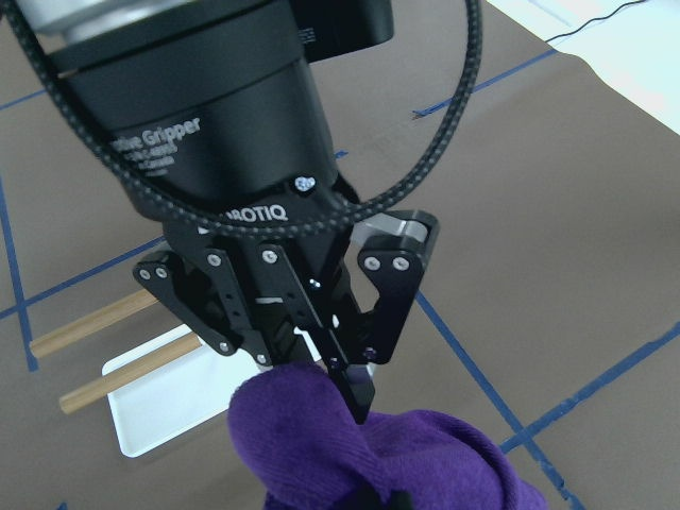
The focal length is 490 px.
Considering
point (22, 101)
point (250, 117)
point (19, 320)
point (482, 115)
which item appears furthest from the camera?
point (22, 101)

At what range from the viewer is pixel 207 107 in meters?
0.136

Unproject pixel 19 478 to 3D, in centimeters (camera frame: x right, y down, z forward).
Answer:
(-31.0, 21.7, 47.1)

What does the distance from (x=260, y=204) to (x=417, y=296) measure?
15.70 inches

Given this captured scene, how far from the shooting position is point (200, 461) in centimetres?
46.1

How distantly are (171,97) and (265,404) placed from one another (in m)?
0.102

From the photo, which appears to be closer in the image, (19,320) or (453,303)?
(453,303)

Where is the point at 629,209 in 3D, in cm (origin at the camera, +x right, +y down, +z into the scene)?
(33.2, -5.0, 56.5)

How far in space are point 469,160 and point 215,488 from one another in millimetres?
471

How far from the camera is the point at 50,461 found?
1.562 ft

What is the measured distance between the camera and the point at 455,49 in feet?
2.481

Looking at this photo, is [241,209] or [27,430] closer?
[241,209]

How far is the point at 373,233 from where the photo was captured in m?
0.165

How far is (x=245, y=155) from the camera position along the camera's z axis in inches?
5.65

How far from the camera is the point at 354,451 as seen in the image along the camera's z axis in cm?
15.8

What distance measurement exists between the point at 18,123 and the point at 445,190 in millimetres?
668

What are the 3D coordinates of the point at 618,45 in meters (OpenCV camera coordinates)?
(0.422, -0.317, 0.744)

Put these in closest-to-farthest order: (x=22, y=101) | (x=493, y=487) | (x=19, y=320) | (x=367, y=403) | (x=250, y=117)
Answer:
1. (x=250, y=117)
2. (x=493, y=487)
3. (x=367, y=403)
4. (x=19, y=320)
5. (x=22, y=101)

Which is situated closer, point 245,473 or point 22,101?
point 245,473

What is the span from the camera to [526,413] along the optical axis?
45.5 centimetres

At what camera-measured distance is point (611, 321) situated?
495 millimetres

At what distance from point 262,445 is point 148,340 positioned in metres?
0.422

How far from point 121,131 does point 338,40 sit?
9.1cm
